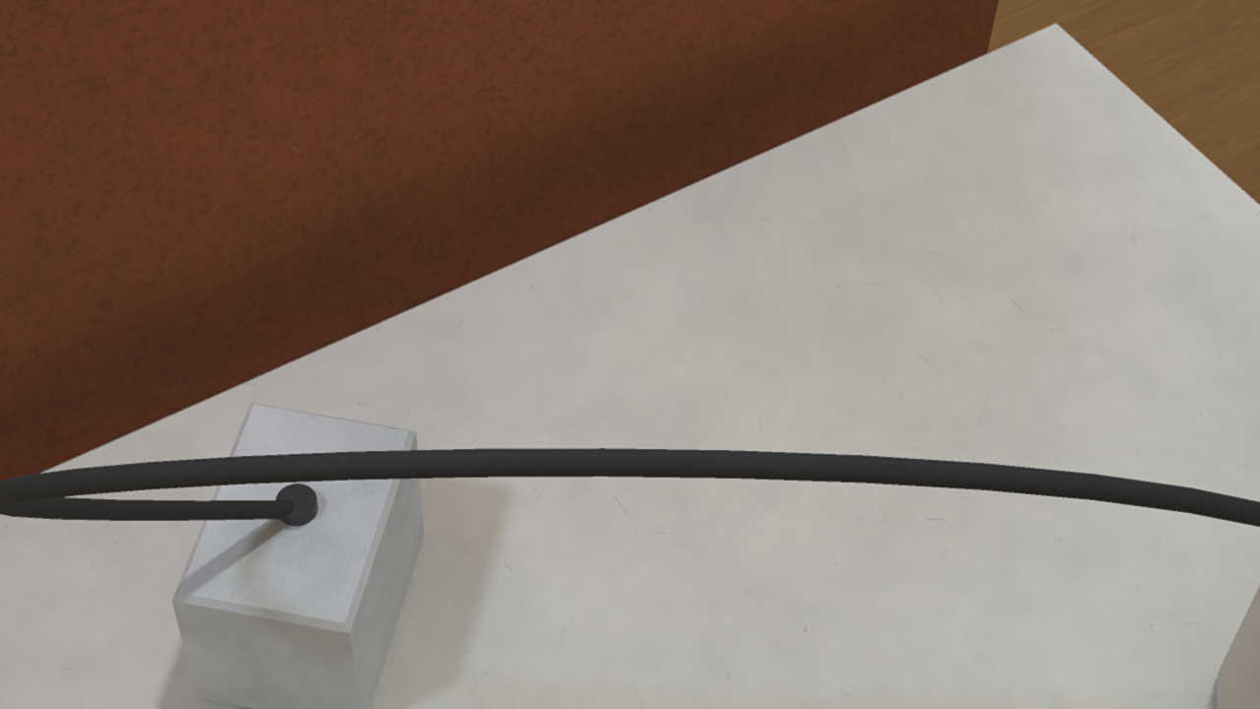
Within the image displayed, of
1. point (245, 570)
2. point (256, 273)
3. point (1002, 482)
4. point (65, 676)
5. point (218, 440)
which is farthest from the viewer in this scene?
point (256, 273)

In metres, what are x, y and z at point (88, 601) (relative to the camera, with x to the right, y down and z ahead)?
(-0.183, 0.083, 0.699)

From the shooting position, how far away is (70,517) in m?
0.554

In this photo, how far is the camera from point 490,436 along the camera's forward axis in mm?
748

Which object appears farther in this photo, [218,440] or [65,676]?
[218,440]

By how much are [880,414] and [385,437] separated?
194 mm

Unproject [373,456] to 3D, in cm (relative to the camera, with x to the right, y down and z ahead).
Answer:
(-5.3, 2.1, 42.9)

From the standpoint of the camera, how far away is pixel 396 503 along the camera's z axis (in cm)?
66.1

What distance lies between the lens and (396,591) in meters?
0.685

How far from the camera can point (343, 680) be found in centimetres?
64.7

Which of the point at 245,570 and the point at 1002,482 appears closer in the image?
the point at 1002,482

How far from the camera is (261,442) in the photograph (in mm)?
666

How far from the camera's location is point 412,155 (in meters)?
0.800

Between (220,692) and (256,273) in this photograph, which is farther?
(256,273)

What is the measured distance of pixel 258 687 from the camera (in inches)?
26.03

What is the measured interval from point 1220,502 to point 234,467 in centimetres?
22.4

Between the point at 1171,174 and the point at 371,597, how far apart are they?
39.0 centimetres

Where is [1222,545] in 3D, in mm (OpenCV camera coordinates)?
(208, 67, 728)

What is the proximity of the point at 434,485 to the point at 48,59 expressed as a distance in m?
0.195

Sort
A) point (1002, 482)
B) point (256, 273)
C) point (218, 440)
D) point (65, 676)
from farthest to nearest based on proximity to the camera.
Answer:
point (256, 273), point (218, 440), point (65, 676), point (1002, 482)

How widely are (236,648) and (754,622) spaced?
0.174 m

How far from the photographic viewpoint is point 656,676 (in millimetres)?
687

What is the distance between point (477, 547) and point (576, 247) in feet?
0.475
